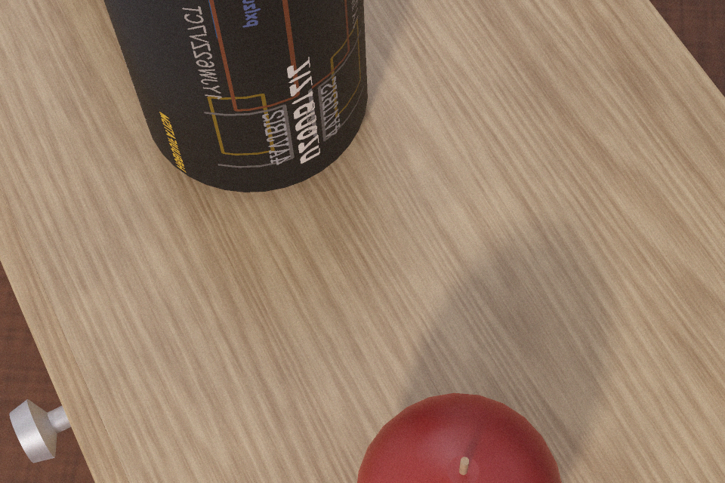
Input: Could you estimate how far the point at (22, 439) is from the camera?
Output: around 0.517 meters
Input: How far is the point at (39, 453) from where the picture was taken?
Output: around 0.521 meters
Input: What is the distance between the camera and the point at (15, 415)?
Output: around 0.522 meters
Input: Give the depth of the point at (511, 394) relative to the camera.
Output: around 0.438 meters
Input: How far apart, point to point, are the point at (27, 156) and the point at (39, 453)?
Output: around 0.128 meters
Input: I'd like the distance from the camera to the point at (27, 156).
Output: around 0.487 meters
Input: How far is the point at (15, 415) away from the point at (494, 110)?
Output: around 0.238 meters
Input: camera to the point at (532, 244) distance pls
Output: around 0.464 meters
